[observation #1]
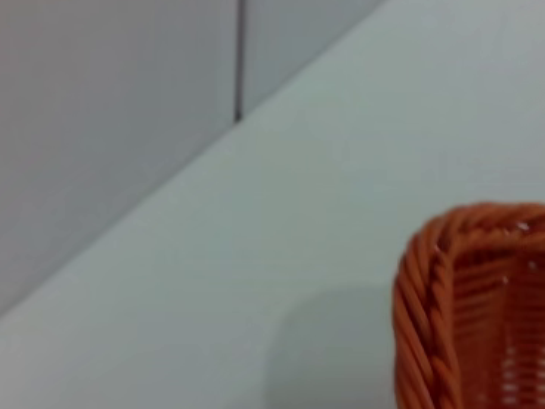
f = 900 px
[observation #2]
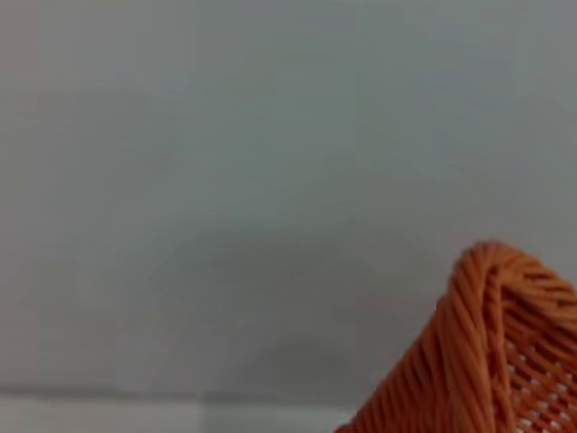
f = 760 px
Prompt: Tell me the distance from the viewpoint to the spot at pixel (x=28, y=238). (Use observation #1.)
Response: 0.361 m

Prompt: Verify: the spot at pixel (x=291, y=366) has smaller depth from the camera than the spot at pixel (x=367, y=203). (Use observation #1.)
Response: yes

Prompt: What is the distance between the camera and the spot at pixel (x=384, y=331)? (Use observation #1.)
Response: 0.408 m

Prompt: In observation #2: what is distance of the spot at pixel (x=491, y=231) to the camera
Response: 0.334 m

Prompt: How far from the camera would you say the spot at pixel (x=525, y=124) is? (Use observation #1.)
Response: 0.497 m

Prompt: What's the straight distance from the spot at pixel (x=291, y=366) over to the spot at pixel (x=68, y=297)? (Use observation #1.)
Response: 0.103 m

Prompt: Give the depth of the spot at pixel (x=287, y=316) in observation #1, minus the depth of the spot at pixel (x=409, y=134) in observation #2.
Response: 0.121 m

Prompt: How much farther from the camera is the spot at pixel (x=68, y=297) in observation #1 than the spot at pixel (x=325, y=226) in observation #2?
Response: 0.078 m

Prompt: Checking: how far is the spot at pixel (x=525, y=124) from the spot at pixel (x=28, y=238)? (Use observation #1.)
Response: 0.277 m

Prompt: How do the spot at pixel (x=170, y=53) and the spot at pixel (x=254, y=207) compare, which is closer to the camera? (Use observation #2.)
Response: the spot at pixel (x=170, y=53)

